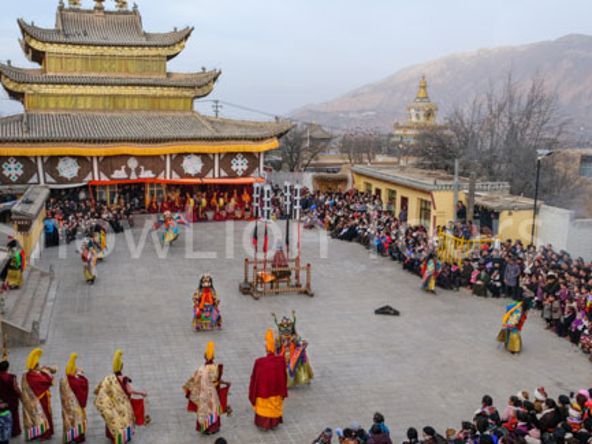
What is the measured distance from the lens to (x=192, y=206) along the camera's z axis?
31062 mm

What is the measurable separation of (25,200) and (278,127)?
1538cm

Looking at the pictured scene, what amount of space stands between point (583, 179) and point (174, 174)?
74.0ft

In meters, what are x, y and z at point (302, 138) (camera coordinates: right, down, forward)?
(0.57, -7.91, 58.93)

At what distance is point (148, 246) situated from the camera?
24840mm

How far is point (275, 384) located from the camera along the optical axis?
9.95 m

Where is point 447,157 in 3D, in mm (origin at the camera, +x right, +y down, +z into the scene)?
(9764, -4167, 41379)

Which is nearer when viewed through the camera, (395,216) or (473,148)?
(395,216)

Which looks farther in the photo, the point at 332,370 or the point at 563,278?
the point at 563,278

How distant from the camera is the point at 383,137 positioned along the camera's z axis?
81454mm

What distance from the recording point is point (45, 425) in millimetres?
9089

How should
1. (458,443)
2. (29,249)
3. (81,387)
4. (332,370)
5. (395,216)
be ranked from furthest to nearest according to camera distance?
(395,216) → (29,249) → (332,370) → (81,387) → (458,443)

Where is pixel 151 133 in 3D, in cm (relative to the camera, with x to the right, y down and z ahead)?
(-743, -456, 3103)

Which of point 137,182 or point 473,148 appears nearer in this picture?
point 137,182

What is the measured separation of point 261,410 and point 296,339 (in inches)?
76.0

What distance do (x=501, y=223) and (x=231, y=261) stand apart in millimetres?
10868

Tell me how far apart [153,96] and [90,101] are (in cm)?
340

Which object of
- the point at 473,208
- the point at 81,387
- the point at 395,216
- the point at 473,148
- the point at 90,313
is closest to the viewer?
the point at 81,387

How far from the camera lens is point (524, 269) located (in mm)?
18798

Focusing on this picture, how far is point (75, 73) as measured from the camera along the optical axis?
32.4 meters

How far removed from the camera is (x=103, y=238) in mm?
20652

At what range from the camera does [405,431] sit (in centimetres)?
1034

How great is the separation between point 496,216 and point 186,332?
15.3 meters
